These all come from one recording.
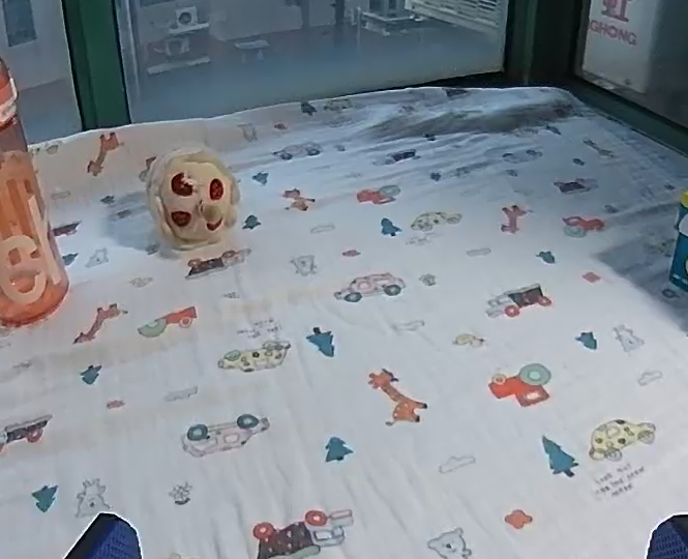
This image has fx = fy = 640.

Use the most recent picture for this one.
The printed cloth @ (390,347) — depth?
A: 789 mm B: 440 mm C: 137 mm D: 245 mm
B
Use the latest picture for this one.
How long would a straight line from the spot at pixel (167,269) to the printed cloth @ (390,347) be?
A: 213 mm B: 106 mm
A
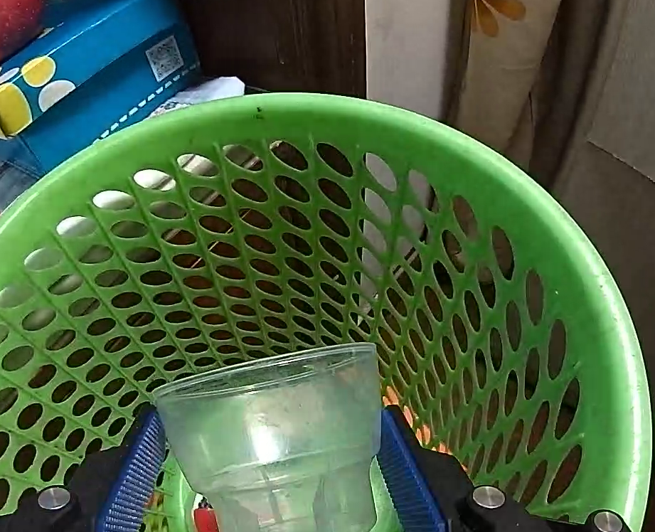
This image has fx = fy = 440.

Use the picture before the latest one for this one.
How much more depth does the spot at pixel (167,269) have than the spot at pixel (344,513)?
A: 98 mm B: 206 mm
B
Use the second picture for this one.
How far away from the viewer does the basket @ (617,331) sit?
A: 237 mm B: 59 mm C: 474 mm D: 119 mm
D
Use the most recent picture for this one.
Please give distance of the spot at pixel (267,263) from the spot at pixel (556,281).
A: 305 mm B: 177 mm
B
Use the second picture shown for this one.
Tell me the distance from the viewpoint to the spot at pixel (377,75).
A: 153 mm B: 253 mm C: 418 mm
C
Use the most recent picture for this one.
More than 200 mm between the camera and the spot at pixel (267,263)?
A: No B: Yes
B
